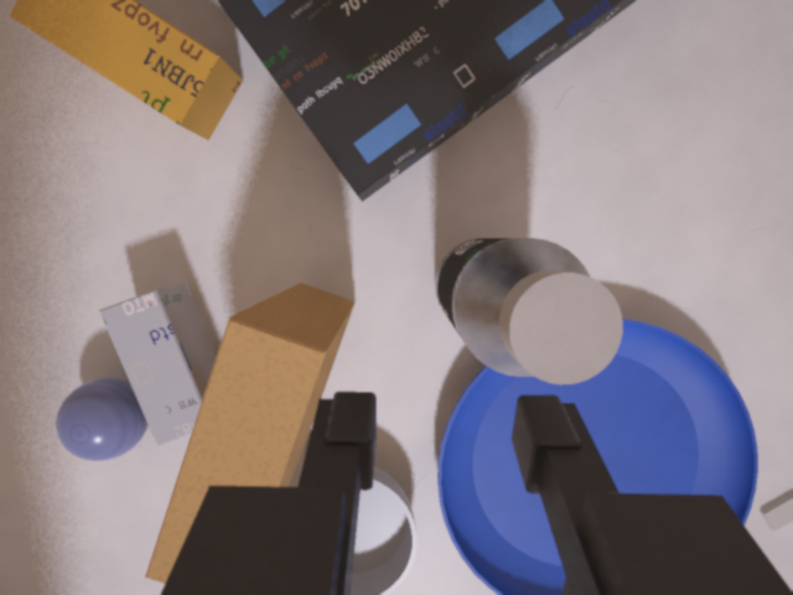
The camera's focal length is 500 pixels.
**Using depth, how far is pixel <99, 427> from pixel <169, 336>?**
5.2 centimetres.

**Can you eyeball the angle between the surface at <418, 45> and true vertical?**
90°.

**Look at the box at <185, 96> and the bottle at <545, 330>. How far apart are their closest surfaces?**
13.1 centimetres.

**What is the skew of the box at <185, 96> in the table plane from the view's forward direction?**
54°.

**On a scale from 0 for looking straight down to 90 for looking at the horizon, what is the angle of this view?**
7°.

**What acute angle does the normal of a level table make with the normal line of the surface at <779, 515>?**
1°.

